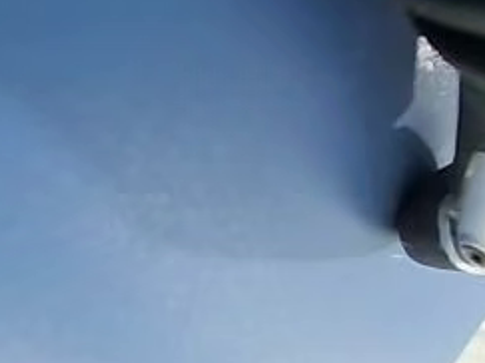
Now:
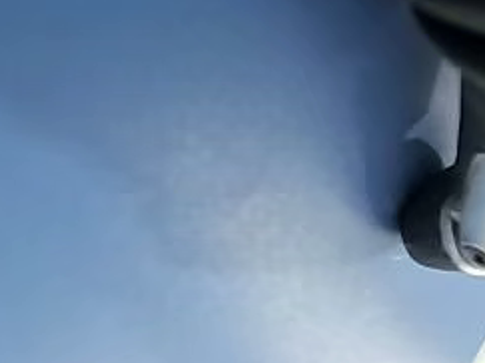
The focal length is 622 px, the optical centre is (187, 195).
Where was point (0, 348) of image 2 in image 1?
out of view
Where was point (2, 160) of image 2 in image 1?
out of view
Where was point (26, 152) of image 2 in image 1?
out of view
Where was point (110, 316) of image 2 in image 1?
out of view
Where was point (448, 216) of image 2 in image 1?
on the gripper
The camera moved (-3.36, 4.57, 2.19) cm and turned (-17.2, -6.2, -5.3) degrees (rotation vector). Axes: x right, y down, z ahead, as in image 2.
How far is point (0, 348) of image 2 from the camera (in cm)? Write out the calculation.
Match in image 1: out of view, so can't triangulate
Depth ~ 9.3 cm
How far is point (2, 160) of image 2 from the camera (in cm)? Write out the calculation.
Match in image 1: out of view, so can't triangulate
Depth ~ 7.9 cm
